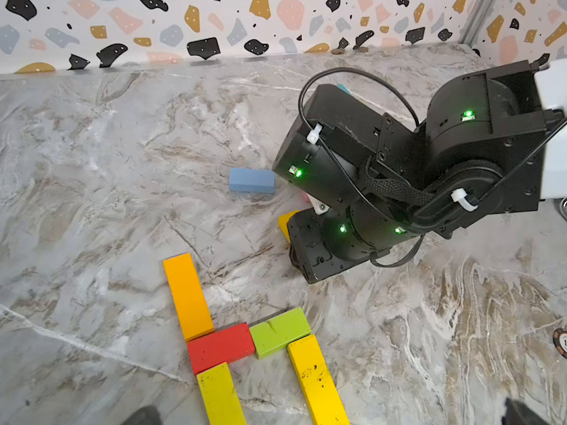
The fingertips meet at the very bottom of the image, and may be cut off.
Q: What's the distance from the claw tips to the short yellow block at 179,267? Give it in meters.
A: Around 0.326 m, I'd say.
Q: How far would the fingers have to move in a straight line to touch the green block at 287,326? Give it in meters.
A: The green block at 287,326 is 0.277 m away.
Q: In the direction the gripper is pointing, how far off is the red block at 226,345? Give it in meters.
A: 0.193 m forward.
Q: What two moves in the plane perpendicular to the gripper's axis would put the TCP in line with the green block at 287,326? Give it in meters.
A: Shift 0.046 m left and 0.164 m down.
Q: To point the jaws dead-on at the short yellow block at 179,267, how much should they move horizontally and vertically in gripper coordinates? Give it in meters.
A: Go 0.166 m left and 0.118 m down.
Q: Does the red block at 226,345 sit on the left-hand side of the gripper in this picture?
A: Yes
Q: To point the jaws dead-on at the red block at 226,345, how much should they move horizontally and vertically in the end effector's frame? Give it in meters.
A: It's 0.104 m left and 0.164 m down in the gripper's frame.
